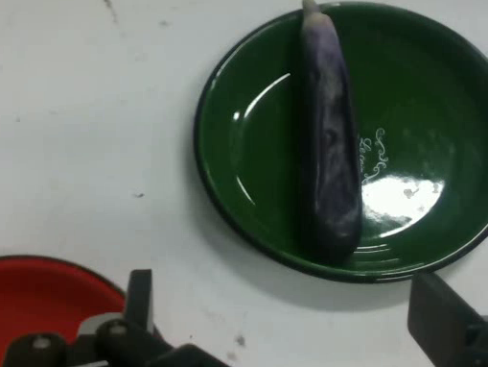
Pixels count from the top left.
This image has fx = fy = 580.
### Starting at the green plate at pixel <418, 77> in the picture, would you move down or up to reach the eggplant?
Down.

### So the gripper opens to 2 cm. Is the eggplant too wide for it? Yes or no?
Yes.

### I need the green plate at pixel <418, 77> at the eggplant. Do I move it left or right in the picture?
Left.

